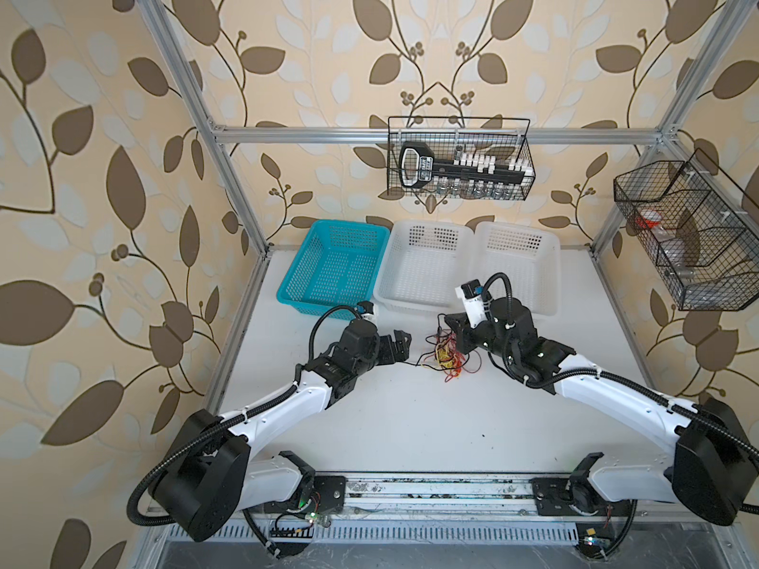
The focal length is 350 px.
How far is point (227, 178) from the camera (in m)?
1.019
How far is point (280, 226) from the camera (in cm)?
120.1
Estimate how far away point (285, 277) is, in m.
1.015
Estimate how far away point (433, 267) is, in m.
1.172
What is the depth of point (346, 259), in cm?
119.6
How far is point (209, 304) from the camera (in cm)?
96.1
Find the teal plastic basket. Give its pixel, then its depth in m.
(338, 265), 1.176 m
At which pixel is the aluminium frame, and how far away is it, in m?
(233, 175), 1.028 m
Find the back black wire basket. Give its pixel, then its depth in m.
(429, 157), 0.831 m
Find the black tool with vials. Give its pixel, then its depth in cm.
(473, 174), 83.8 cm
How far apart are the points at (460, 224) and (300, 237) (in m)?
0.522
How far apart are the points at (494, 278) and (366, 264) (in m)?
0.637
